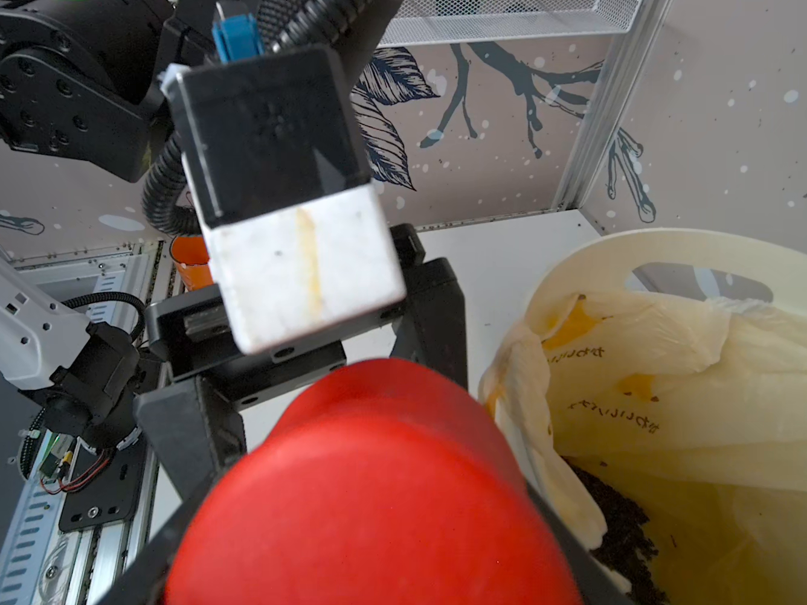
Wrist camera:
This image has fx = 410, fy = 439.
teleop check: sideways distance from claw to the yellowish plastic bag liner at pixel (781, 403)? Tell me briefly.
Just about 29 cm right.
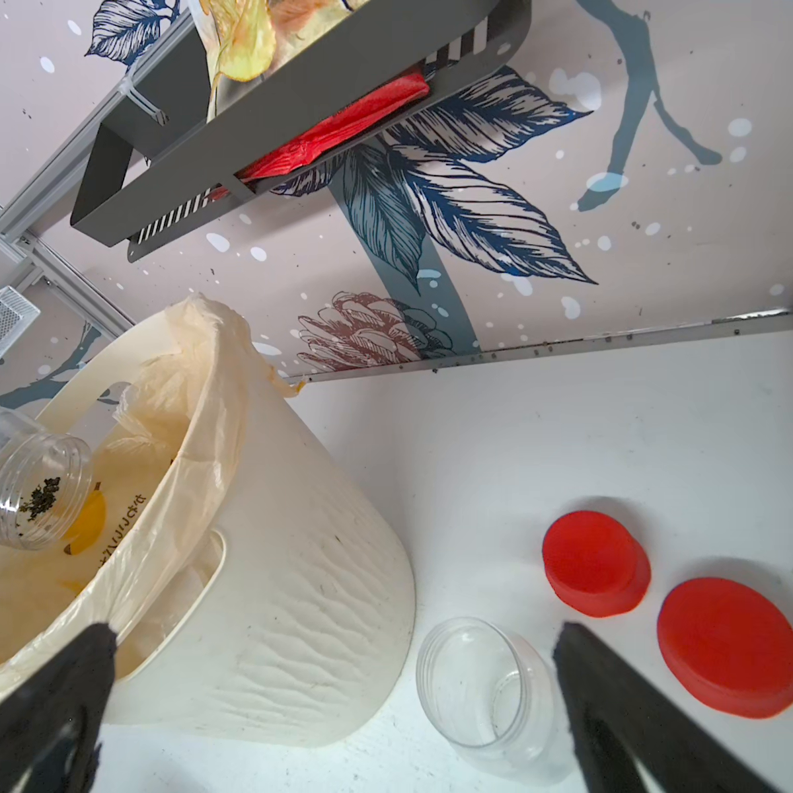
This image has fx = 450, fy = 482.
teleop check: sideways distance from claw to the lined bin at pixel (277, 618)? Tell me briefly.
Just about 3 cm left.
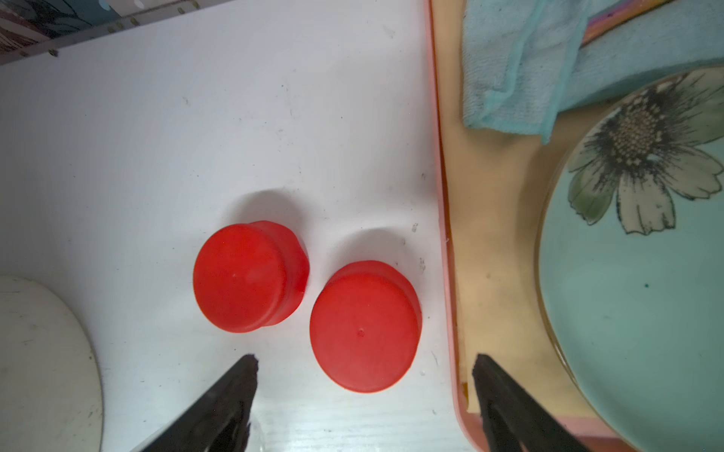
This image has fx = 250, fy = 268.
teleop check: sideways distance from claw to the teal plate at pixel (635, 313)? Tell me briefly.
Just about 15 cm right.
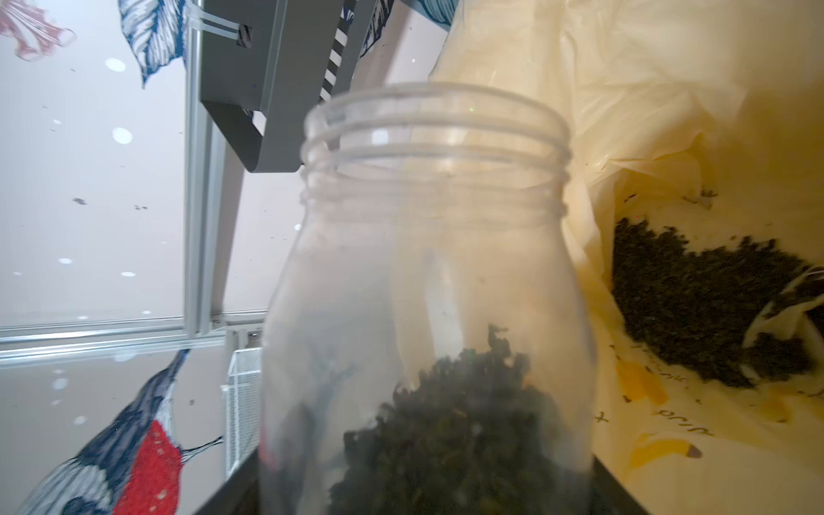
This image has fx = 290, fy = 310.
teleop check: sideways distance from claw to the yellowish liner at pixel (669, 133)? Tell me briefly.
Just about 22 cm right.
